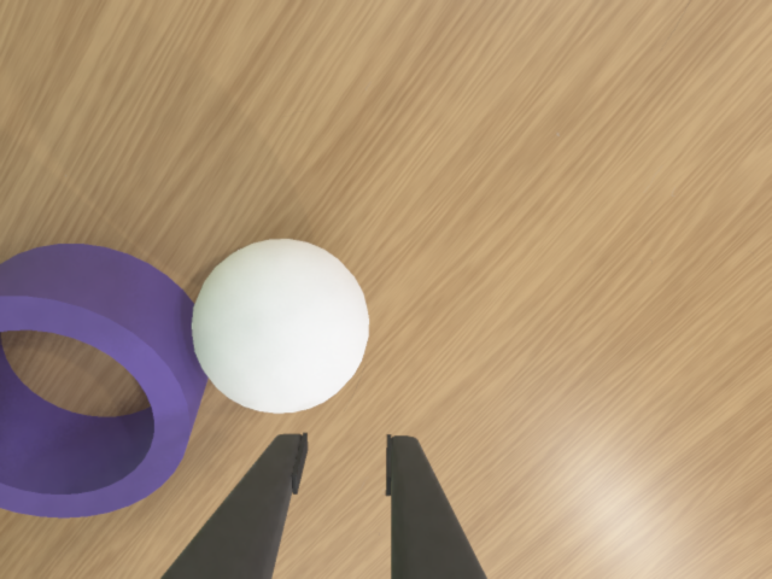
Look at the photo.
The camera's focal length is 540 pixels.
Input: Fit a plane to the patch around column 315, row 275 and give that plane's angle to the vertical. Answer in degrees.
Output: 25
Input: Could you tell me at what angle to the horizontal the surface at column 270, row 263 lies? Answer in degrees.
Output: 70
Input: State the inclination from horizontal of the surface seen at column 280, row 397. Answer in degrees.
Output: 20
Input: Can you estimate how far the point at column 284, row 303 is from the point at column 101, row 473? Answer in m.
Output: 0.121
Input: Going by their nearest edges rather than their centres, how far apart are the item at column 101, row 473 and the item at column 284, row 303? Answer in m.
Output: 0.007
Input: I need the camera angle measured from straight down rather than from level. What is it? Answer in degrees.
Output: 27
